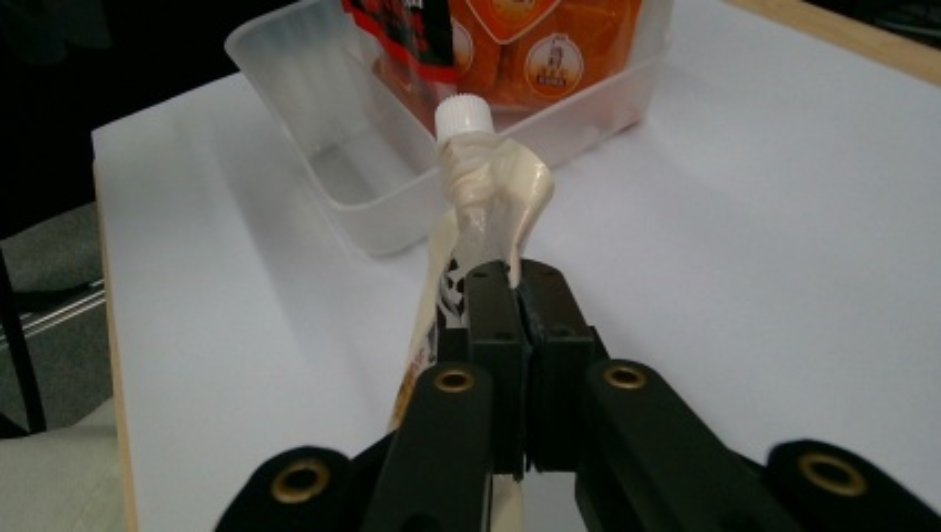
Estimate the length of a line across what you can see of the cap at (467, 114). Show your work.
Actual span: about 1.5 cm
Opposite edges: (436, 121), (490, 110)
Span in the image = sqrt((490 - 436)^2 + (121 - 110)^2) = 55 px
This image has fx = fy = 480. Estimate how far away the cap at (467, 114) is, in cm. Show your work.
Depth = focal length * actual span / span in the image = 480 * 1.5 / 55 = 13.1 cm
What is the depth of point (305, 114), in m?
0.326
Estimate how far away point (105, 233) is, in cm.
32.6
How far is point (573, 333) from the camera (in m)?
0.077
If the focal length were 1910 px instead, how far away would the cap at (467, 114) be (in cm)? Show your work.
Depth = focal length * actual span / span in the image = 1910 * 1.5 / 55 = 52.1 cm
